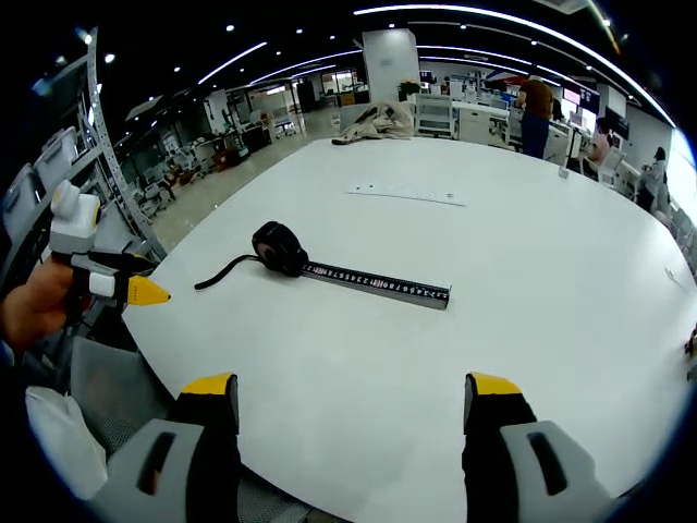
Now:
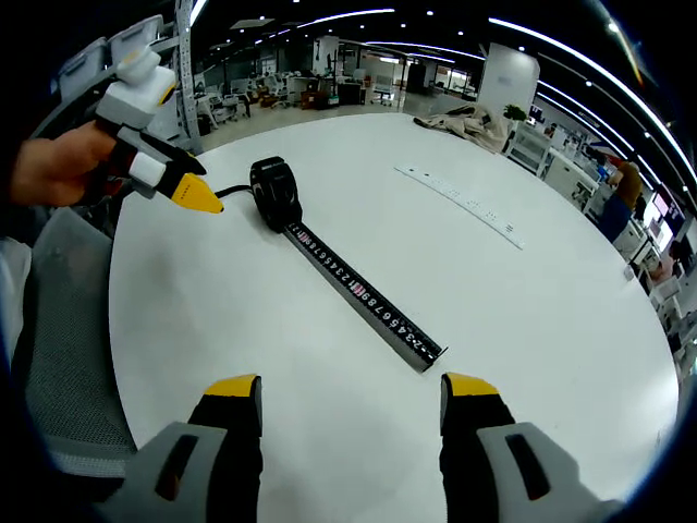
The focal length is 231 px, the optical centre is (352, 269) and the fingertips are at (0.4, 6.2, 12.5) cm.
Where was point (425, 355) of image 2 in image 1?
[441, 297]
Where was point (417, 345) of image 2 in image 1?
[433, 295]
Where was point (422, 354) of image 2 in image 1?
[439, 298]
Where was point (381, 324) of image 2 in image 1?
[405, 294]
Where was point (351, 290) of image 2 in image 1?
[374, 286]
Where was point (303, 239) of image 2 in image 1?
[320, 272]
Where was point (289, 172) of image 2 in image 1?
[287, 229]
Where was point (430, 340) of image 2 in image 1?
[438, 288]
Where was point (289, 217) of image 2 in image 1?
[300, 261]
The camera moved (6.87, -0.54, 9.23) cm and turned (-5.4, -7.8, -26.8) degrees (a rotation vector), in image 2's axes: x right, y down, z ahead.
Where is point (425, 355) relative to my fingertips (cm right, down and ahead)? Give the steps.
Match in image 1: (441, 297)
Lens distortion: small
Without the rotation = (441, 297) rotated by (5.4, 7.8, 26.8) degrees = (458, 323)
Shift in x = 458 - 425 = 33 px
Pixels from centre = 458 - 352 = 106 px
Depth = (focal length * move right - pixels from centre * move ahead) / shift = (231 * 6.87 - 106 * 9.23) / 33 = (1586.97 - 978.38) / 33 = 608.59 / 33 = 18.4 cm
Right of the camera ≈ 6.3 cm
Down from the camera ≈ 7.5 cm
From the fingertips = (right, down, depth) - fingertips = (6.3, 7.5, 18.4) - (0.4, 6.2, 12.5) = (5.9, 1.3, 5.9) cm
Between the fingers? no
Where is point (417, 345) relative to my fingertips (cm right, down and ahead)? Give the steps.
Match in image 1: (433, 295)
Lens distortion: small
Without the rotation = (433, 295) rotated by (5.4, 7.8, 26.8) degrees = (451, 317)
Shift in x = 451 - 417 = 34 px
Pixels from centre = 451 - 352 = 99 px
Depth = (focal length * move right - pixels from centre * move ahead) / shift = (231 * 6.87 - 99 * 9.23) / 34 = (1586.97 - 913.77) / 34 = 673.2 / 34 = 19.8 cm
Right of the camera ≈ 6.0 cm
Down from the camera ≈ 7.0 cm
From the fingertips = (right, down, depth) - fingertips = (6.0, 7.0, 19.8) - (0.4, 6.2, 12.5) = (5.6, 0.8, 7.3) cm
Between the fingers? no
